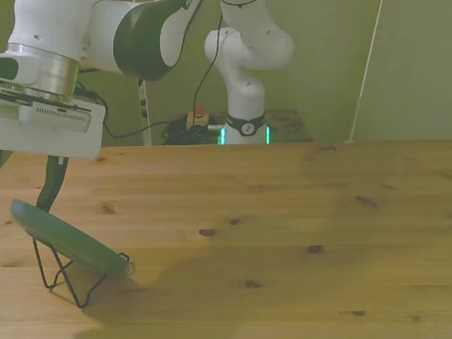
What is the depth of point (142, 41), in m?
0.474
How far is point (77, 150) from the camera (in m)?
0.536
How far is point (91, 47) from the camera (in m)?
0.514
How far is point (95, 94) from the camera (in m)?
0.549
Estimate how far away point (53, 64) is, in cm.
45.6
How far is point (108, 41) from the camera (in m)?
0.494
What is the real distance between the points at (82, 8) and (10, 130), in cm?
17.1
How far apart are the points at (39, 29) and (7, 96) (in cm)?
8.6
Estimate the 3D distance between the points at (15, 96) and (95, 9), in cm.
15.9
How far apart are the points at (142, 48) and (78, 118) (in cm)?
13.3
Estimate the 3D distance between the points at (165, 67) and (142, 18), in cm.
6.6
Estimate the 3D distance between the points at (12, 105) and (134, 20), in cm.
17.9
